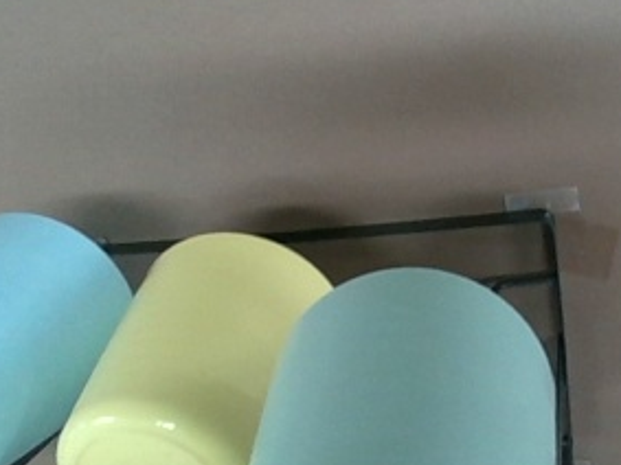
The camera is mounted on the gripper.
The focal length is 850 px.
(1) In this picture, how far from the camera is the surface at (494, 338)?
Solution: 18.1cm
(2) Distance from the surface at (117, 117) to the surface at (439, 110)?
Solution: 13.8cm
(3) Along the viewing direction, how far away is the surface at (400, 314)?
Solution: 18.3cm
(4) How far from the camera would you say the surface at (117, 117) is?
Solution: 38.2cm
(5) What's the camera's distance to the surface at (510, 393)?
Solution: 16.6cm
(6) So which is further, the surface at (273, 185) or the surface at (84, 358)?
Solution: the surface at (273, 185)
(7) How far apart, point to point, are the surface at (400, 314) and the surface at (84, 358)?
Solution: 13.9cm
